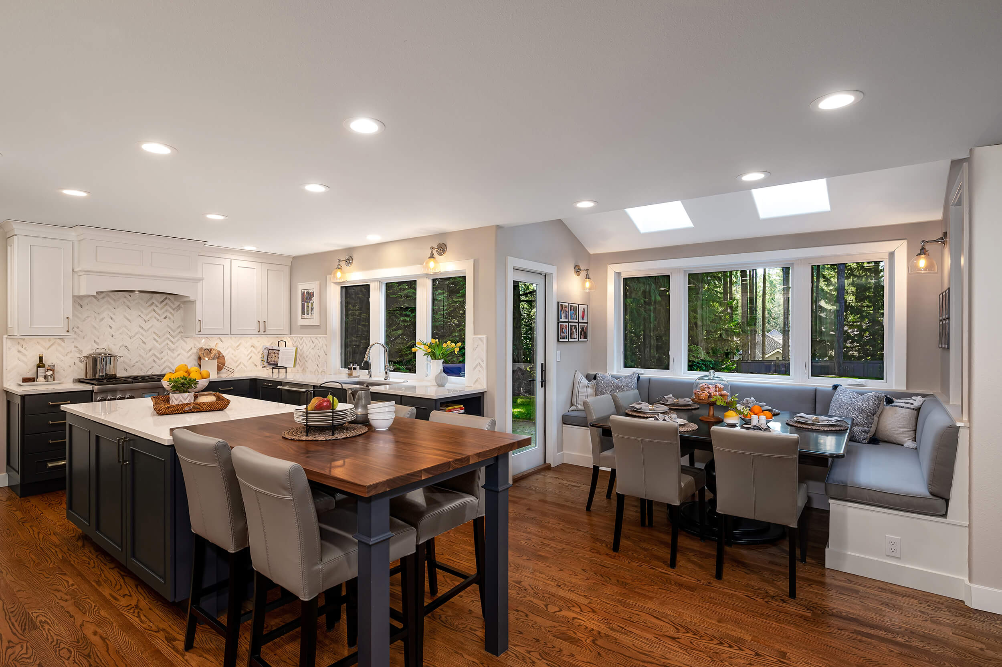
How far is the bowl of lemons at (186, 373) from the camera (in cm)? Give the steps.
Opposite edges: (162, 378), (209, 378)
True size ~ 29.7 cm
Apparent size = 209 - 162 = 47 px
Focal length ~ 510 px
Depth = focal length * true size / apparent size = 510 * 29.7 / 47 = 322.3 cm
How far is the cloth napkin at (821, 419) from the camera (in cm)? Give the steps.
Opposite edges: (794, 417), (848, 423)
True size ~ 37.7 cm
Apparent size = sqrt((848 - 794)**2 + (423 - 417)**2) = 54 px
Depth = focal length * true size / apparent size = 510 * 37.7 / 54 = 356.1 cm
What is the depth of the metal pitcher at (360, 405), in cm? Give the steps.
Opposite edges: (359, 386), (360, 424)
True size ~ 19.9 cm
Apparent size = sqrt((360 - 359)**2 + (424 - 386)**2) = 38 px
Depth = focal length * true size / apparent size = 510 * 19.9 / 38 = 267.1 cm
